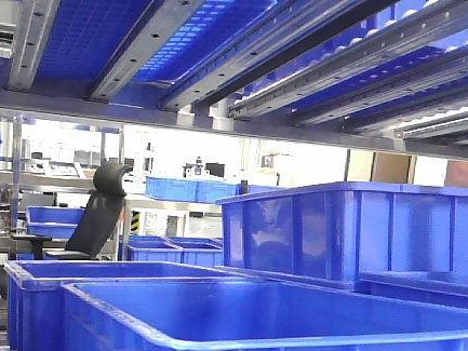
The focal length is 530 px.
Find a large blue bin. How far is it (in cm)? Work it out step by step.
Position in the image: (336, 231)
Opposite edges: (357, 183), (357, 278)
Span in the image = 278 - 183 = 95 px
Actual span ~ 14.9 cm
Distance = focal length * actual span / span in the image = 530 * 14.9 / 95 = 83.1 cm
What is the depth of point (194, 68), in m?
0.952
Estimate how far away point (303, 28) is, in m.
0.663
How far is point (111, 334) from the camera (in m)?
0.397
